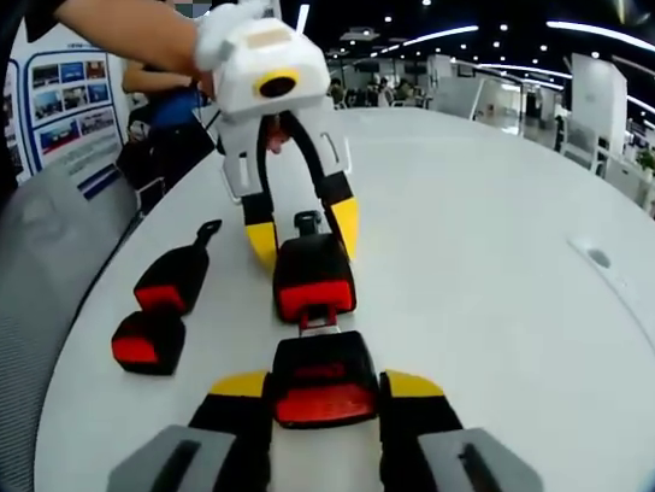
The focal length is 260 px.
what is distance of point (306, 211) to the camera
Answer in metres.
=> ~0.268 metres.
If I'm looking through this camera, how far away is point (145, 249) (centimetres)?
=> ~27.5 centimetres.
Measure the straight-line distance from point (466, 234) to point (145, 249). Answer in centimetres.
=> ~38.4 centimetres.
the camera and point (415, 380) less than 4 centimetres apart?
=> No.
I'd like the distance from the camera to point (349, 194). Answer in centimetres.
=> ~19.4 centimetres.
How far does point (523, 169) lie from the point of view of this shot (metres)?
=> ~0.400 metres.
